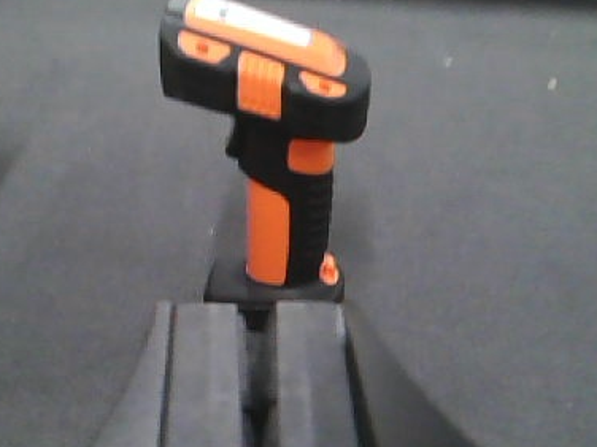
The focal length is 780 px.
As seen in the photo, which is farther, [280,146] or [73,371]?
[73,371]

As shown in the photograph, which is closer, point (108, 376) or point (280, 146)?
point (280, 146)

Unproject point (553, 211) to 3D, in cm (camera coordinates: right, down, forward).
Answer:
(17.7, -0.9, 56.2)

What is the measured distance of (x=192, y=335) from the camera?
0.10 meters

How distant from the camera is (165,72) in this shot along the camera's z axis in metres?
0.35

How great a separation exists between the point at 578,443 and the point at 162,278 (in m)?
0.24

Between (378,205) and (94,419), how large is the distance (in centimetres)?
24.9

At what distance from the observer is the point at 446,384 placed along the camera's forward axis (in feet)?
1.42

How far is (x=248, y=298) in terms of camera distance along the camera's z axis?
1.433 feet

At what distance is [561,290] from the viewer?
496mm

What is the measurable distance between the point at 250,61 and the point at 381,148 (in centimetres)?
28.5

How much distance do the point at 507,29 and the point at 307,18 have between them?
209 mm

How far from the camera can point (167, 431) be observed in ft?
0.29

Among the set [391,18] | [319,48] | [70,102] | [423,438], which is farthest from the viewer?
[391,18]

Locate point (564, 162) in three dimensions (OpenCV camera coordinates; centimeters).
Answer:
(20.3, -4.8, 61.4)

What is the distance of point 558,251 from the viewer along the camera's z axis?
52.7 centimetres

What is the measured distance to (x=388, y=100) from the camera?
686mm

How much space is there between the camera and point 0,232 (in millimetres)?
515

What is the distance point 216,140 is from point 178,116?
5.2 centimetres

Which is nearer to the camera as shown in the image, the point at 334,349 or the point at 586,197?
the point at 334,349

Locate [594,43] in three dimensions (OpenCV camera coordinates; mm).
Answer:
(297, -182, 798)

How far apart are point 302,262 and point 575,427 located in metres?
0.16

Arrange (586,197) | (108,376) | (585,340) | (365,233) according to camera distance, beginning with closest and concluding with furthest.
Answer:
1. (108,376)
2. (585,340)
3. (365,233)
4. (586,197)
